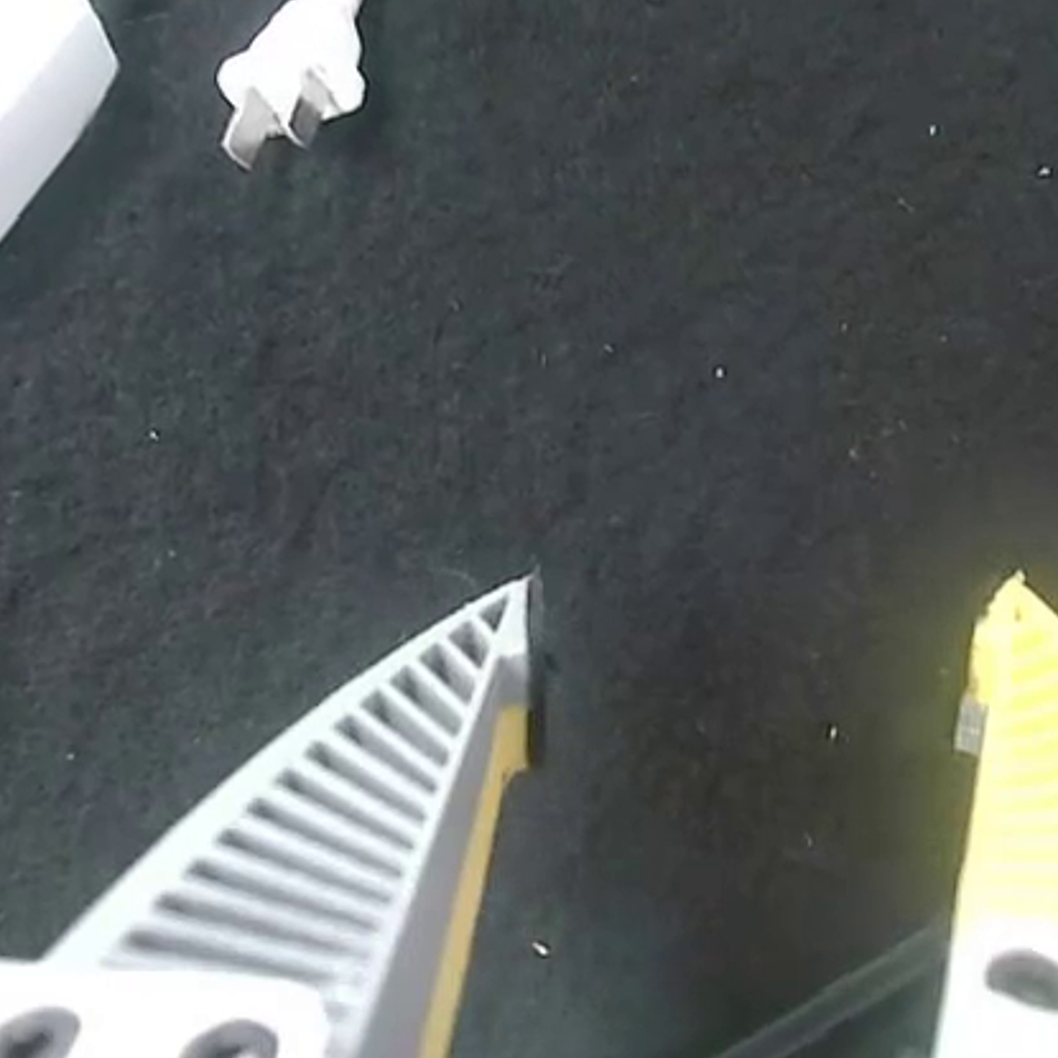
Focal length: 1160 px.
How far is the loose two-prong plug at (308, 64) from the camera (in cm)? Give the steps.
True span: about 2.2 cm
Opposite edges: (266, 24), (355, 108)
Apparent span = sqrt((355 - 266)^2 + (108 - 24)^2) = 122 px
Distance from the camera = focal length * true span / apparent span = 1160 * 2.2 / 122 = 20.9 cm
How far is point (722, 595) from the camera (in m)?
0.18
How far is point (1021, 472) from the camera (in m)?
0.20
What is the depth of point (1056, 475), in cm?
19.5
